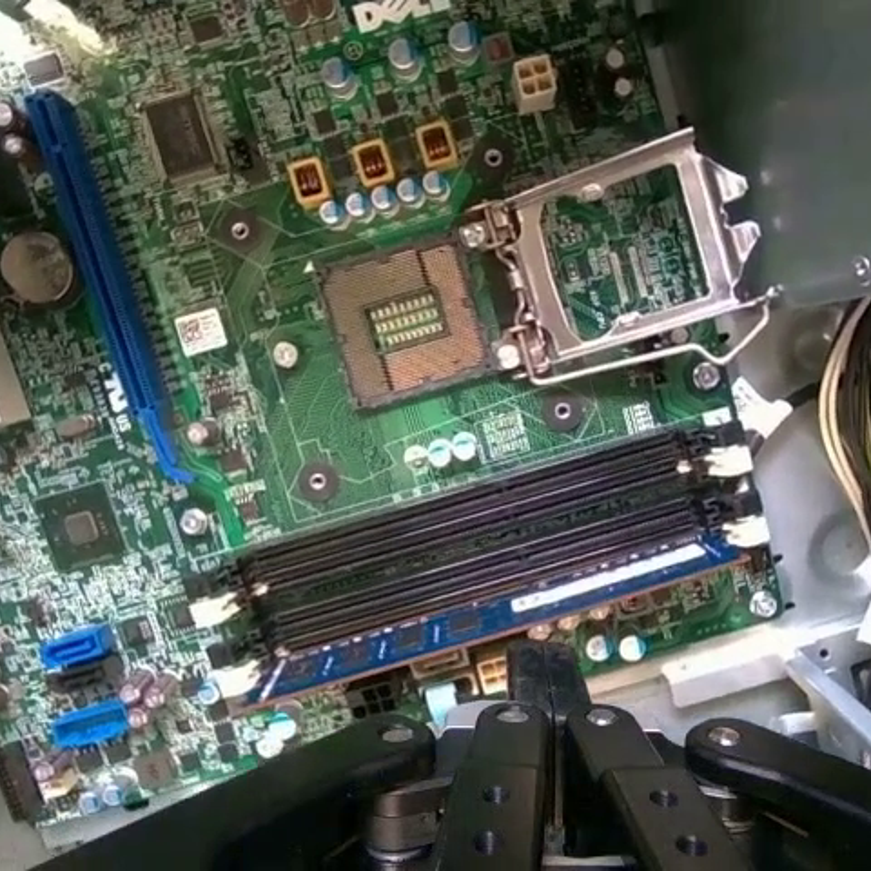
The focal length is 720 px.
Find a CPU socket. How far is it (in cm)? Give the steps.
Pixel: (401, 327)
Edges: (385, 250), (427, 391)
Apparent size = √((427 - 385)² + (391 - 250)²) = 147 px
True size ≈ 4.2 cm
Depth = focal length × true size / apparent size = 720 × 4.2 / 147 = 20.6 cm
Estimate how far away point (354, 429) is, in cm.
21.2
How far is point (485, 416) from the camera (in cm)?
21.2
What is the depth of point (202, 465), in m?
0.212
